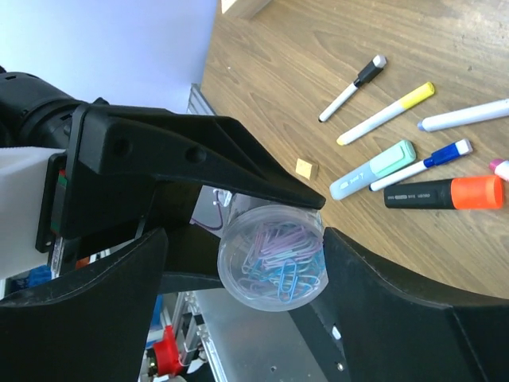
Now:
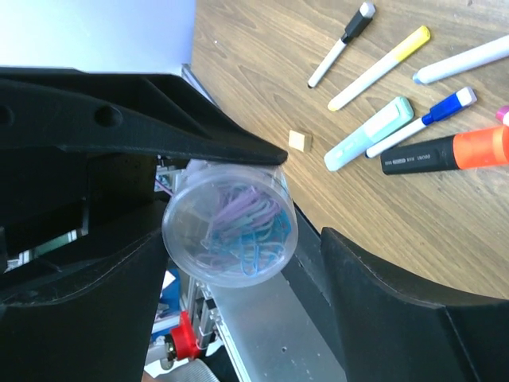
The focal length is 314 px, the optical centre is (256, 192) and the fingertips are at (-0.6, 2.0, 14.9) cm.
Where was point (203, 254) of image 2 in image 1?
[245, 278]
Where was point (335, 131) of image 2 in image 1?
[341, 164]
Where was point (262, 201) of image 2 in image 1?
[308, 239]
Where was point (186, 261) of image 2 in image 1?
[231, 283]
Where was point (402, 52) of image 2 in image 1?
[408, 102]
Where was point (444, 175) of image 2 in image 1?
[441, 213]
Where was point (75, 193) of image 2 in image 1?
[139, 211]
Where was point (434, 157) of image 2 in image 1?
[433, 197]
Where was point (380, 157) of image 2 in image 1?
[383, 191]
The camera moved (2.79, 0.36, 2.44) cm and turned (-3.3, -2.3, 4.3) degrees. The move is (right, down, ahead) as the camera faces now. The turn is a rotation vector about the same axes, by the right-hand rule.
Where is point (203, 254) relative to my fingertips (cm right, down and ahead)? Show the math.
Match in image 1: (245, 278)
Lens distortion: small
Without the rotation = (245, 278) rotated by (3.3, 2.3, -4.3) degrees = (263, 259)
Disparity in x = 263 - 203 = 60 px
Pixels from centre = 263 - 256 = 7 px
Depth = (focal length * move right - pixels from centre * move ahead) / disparity = (314 * 2.79 - 7 * 2.44) / 60 = (876.06 - 17.08) / 60 = 858.98 / 60 = 14.3 cm
Right of the camera = (x - centre x) * depth / focal length = (203 - 256) * 14.3 / 314 = -2.4 cm
Down from the camera = (y - centre y) * depth / focal length = (254 - 192) * 14.3 / 314 = 2.8 cm
Offset = (right, down, depth) - fingertips = (-2.4, 2.8, 14.3) - (-0.6, 2.0, 14.9) = (-1.8, 0.8, -0.6) cm
Between the fingers? yes
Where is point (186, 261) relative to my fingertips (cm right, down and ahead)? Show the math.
Match in image 1: (231, 283)
Lens distortion: small
Without the rotation = (231, 283) rotated by (3.3, 2.3, -4.3) degrees = (250, 265)
Disparity in x = 250 - 186 = 64 px
Pixels from centre = 250 - 256 = -6 px
Depth = (focal length * move right - pixels from centre * move ahead) / disparity = (314 * 2.79 - (-6) * 2.44) / 64 = (876.06 - (-14.64)) / 64 = 890.7 / 64 = 13.9 cm
Right of the camera = (x - centre x) * depth / focal length = (186 - 256) * 13.9 / 314 = -3.1 cm
Down from the camera = (y - centre y) * depth / focal length = (261 - 192) * 13.9 / 314 = 3.1 cm
Offset = (right, down, depth) - fingertips = (-3.1, 3.1, 13.9) - (-0.6, 2.0, 14.9) = (-2.5, 1.1, -1.0) cm
Between the fingers? maybe
